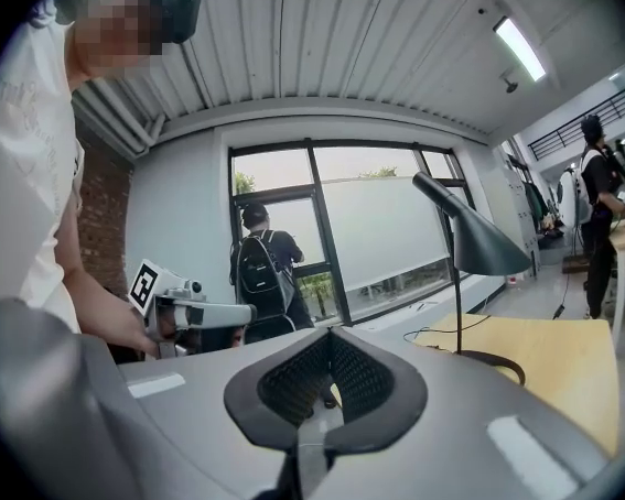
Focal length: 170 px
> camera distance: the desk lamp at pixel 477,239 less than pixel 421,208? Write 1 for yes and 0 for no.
1
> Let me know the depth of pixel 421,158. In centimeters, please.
199.6 cm or so.
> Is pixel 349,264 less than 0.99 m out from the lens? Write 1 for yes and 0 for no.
0
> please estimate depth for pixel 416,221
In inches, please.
About 76.0 in from the camera.
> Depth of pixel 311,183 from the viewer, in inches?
The camera is 70.0 in from pixel 311,183.
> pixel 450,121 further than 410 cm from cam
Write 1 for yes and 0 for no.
0
